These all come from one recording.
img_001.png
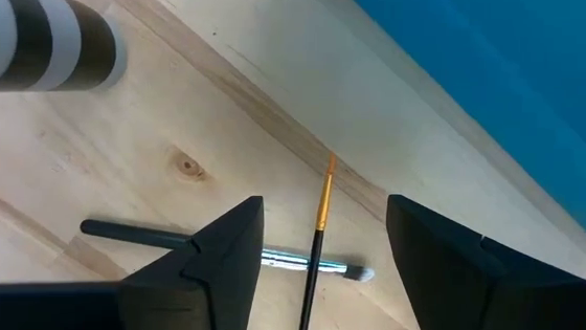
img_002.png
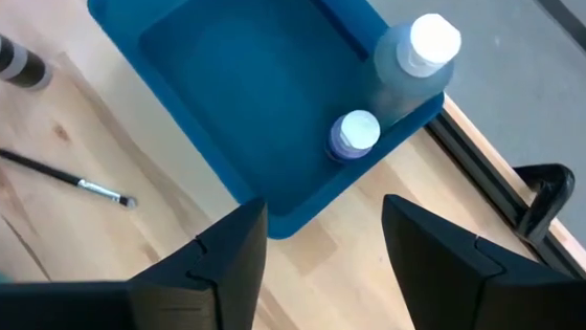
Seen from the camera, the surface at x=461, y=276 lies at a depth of 64 mm.
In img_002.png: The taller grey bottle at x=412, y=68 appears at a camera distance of 184 mm.
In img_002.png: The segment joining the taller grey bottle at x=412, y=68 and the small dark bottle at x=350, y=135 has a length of 63 mm.
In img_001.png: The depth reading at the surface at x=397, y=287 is 170 mm.
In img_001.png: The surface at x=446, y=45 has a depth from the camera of 145 mm.
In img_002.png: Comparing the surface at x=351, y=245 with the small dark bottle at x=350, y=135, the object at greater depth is the surface at x=351, y=245.
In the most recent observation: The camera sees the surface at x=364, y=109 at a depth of 248 mm.
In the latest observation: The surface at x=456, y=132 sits 318 mm from the camera.
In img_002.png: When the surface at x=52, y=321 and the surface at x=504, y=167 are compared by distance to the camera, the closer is the surface at x=52, y=321.
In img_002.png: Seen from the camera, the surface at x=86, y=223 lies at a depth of 315 mm.
